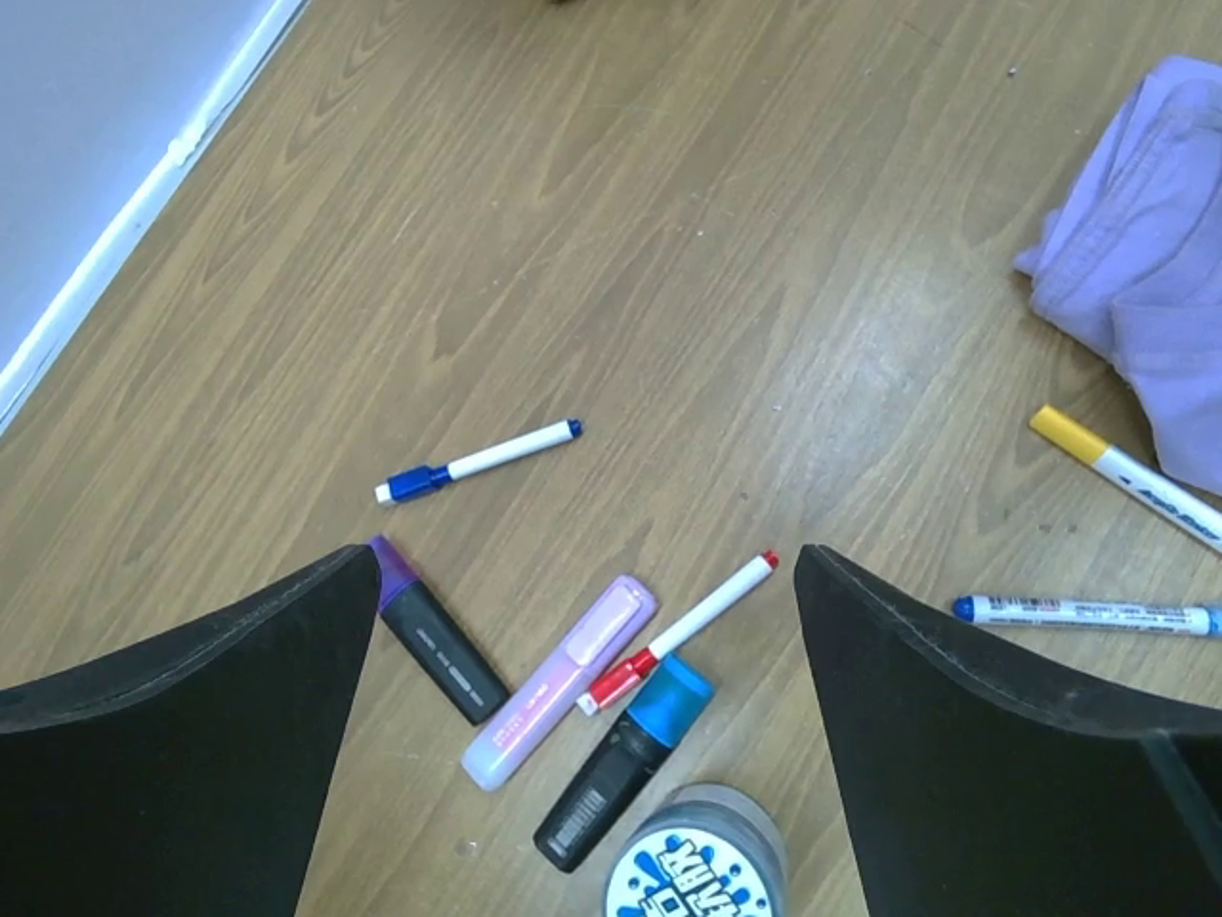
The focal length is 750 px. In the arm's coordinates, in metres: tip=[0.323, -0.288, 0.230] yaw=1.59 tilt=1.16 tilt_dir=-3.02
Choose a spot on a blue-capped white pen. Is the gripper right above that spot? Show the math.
Blue-capped white pen: at (426, 478)
Where the gripper would land: (708, 625)
Error right in the picture ≈ -0.141 m
Error up in the picture ≈ 0.077 m
Picture right, in the arm's axes = (cos(yaw), sin(yaw)) = (cos(1.59), sin(1.59)) = (-0.019, 1.000)
Picture up, in the arm's axes = (-sin(yaw), cos(yaw)) = (-1.000, -0.019)
Move = error right × picture right + error up × picture up = -0.141 × (-0.019, 1.000) + 0.077 × (-1.000, -0.019) = (-0.074, -0.142) m
Target = tip + move = (0.323, -0.288) + (-0.074, -0.142) = (0.249, -0.430) m
Length of the move = √((-0.074)² + (-0.142)²) = 0.160 m
Lined up (within 0.02 m)? 0.160 ≥ 0.02, so no
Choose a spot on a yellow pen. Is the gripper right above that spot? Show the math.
Yellow pen: at (1093, 449)
Where the gripper would land: (708, 625)
Error right in the picture ≈ 0.168 m
Error up in the picture ≈ 0.069 m
Picture right, in the arm's axes = (cos(yaw), sin(yaw)) = (cos(1.59), sin(1.59)) = (-0.019, 1.000)
Picture up, in the arm's axes = (-sin(yaw), cos(yaw)) = (-1.000, -0.019)
Move = error right × picture right + error up × picture up = 0.168 × (-0.019, 1.000) + 0.069 × (-1.000, -0.019) = (-0.072, 0.167) m
Target = tip + move = (0.323, -0.288) + (-0.072, 0.167) = (0.251, -0.121) m
Length of the move = √((-0.072)² + 0.167²) = 0.182 m
Lined up (within 0.02 m)? 0.182 ≥ 0.02, so no
